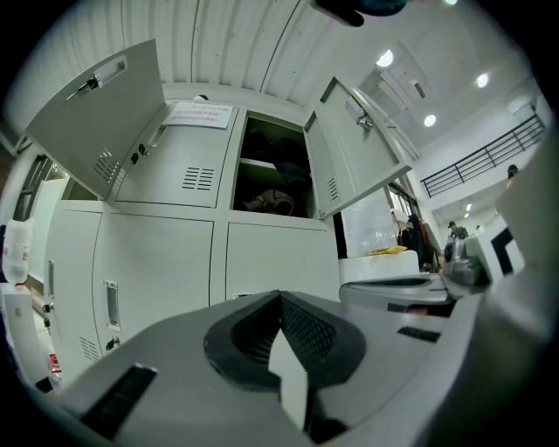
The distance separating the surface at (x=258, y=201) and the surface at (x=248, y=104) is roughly 1331 millimeters.
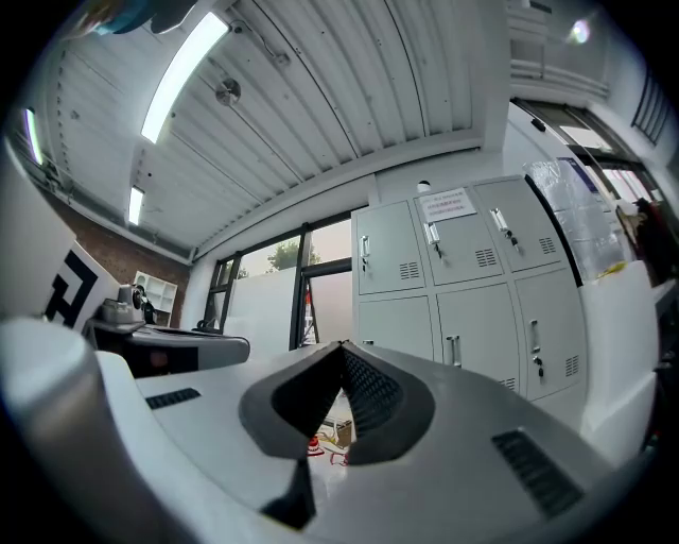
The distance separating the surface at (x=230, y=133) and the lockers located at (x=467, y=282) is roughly 2213 millimeters.
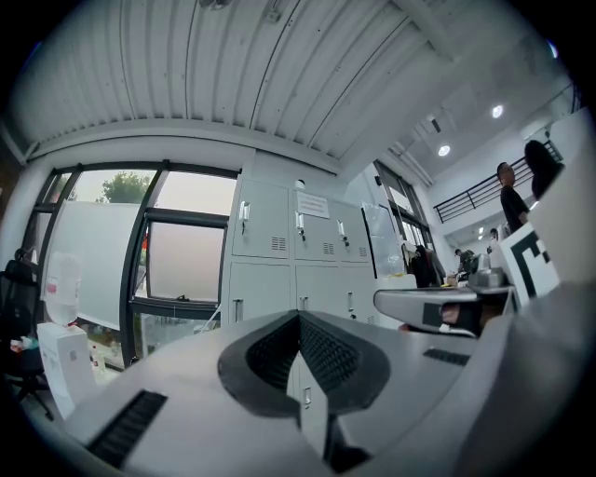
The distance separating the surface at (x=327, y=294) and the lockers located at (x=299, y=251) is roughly 268 millimeters.
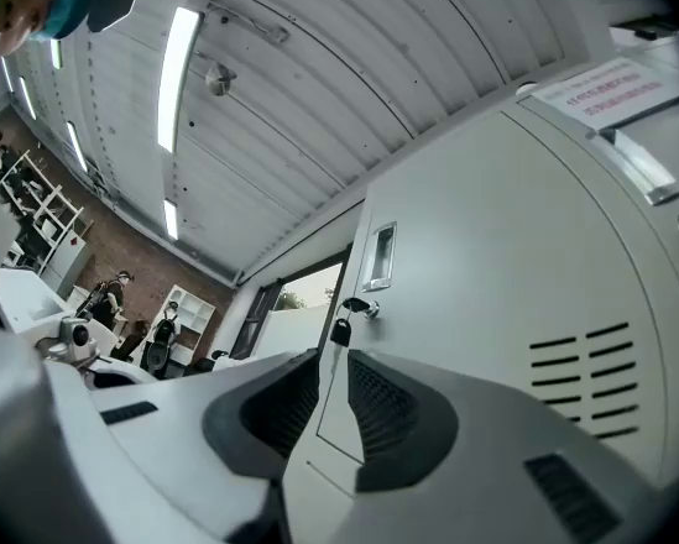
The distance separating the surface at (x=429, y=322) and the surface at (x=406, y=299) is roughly 36 millimeters.
